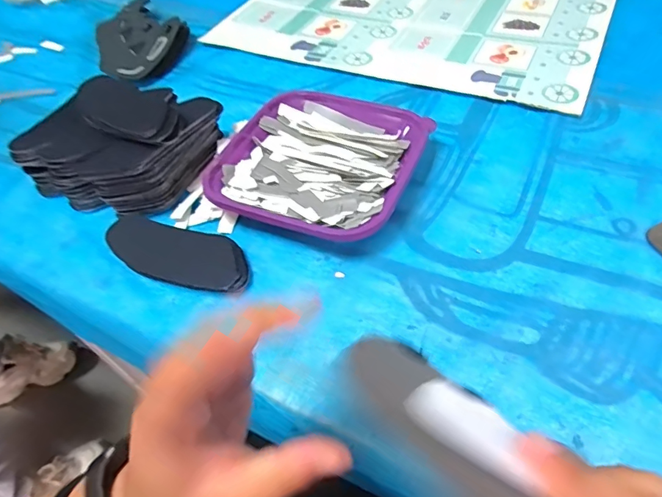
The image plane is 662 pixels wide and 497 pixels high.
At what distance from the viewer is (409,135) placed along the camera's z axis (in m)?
0.47

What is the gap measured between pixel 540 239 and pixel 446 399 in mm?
272

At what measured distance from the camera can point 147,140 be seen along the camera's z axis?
0.45 m

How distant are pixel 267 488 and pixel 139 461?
52mm

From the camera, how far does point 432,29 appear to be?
687 millimetres

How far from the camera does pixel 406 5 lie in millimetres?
750

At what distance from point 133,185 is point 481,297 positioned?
13.15 inches

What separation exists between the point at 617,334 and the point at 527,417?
0.330 feet

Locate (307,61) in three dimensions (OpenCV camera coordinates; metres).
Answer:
(-0.032, -0.263, 0.655)

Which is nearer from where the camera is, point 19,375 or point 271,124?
point 271,124

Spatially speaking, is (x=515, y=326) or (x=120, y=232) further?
(x=120, y=232)

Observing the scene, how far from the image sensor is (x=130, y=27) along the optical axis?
2.461 feet

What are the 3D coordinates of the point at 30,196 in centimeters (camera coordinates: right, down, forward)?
(-32.9, -5.7, 52.8)

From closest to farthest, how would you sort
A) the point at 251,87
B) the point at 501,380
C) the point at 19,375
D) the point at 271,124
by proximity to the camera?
1. the point at 501,380
2. the point at 271,124
3. the point at 251,87
4. the point at 19,375

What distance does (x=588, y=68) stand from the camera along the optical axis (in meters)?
0.56

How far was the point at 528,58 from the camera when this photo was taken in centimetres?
59.8

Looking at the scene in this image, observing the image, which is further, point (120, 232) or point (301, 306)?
point (120, 232)

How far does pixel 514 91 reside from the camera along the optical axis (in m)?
0.55

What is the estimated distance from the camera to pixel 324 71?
64.4 centimetres

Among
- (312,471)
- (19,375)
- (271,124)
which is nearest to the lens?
(312,471)

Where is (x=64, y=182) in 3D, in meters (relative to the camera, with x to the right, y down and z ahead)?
(-0.262, -0.065, 0.473)

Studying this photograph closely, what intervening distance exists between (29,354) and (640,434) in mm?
1342

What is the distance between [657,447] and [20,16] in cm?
117.9
